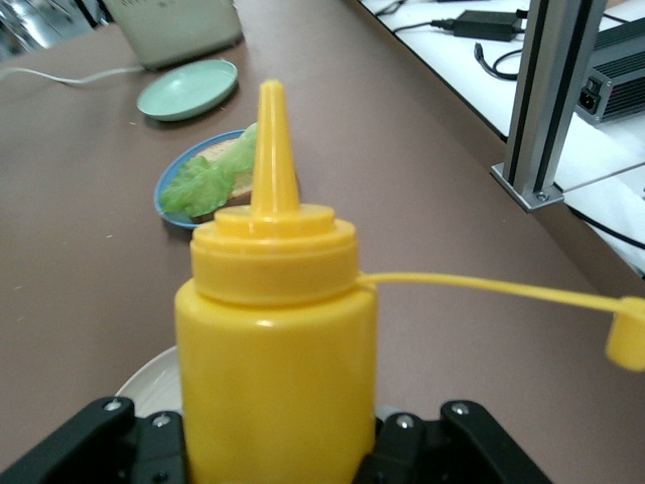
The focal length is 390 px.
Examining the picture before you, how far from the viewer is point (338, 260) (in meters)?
0.09

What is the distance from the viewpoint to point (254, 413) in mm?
83

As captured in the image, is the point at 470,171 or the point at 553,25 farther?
the point at 470,171

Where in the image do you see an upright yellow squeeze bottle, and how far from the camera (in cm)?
(277, 342), 8.2 cm

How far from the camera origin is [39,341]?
44.6cm

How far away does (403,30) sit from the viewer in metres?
0.79

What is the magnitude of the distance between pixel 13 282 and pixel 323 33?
74.5 centimetres

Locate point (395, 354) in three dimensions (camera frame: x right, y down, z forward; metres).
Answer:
(0.063, 0.099, 0.348)

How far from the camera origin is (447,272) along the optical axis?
392 millimetres

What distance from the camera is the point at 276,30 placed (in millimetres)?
932

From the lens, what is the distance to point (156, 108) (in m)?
0.75

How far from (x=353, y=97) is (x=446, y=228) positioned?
33.3 cm

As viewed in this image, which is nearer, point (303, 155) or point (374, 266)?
point (374, 266)

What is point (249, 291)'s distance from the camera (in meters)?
0.08

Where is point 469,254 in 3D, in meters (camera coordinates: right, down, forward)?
(0.148, 0.011, 0.400)

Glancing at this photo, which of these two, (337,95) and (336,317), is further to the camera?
(337,95)

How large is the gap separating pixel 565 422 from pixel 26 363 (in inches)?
20.86

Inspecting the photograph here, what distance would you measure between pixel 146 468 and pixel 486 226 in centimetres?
39.9
